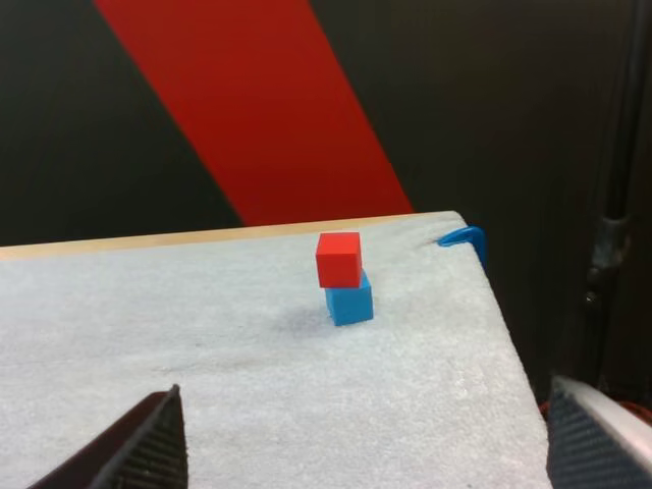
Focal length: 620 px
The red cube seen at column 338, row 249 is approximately 4.1 centimetres in width.
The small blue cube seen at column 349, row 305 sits 60.2 centimetres from the camera.
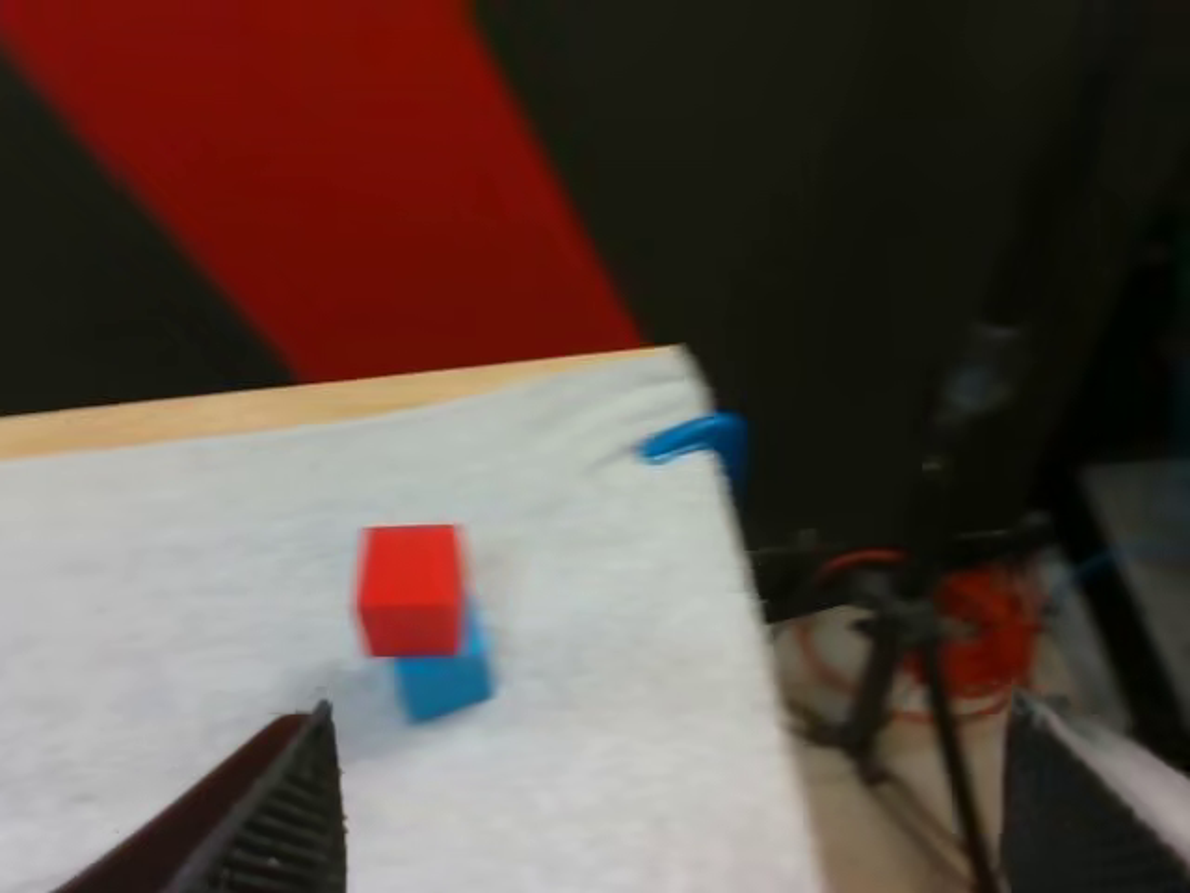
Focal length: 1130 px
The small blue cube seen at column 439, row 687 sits 48.7 centimetres from the camera.
